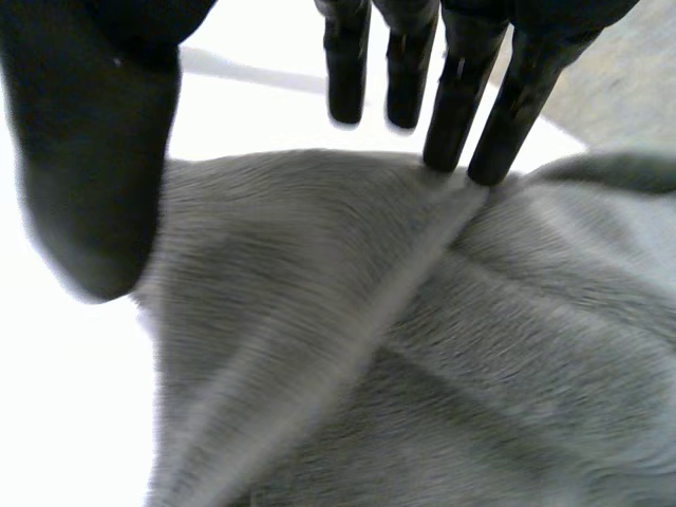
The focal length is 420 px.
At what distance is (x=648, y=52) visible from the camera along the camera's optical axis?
621 millimetres

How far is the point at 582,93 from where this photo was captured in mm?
703

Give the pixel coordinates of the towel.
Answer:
[401,350]

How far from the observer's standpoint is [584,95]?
0.701 metres

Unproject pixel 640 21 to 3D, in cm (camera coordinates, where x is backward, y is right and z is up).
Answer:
(-62.5, 46.4, 34.6)

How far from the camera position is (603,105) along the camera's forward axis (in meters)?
0.679

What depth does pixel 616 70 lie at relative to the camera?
658 millimetres

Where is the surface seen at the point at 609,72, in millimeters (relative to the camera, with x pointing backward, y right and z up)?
(-665, 445, 287)

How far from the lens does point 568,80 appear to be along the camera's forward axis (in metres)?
0.719

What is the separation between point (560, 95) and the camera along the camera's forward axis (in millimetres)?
733

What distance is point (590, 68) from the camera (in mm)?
688
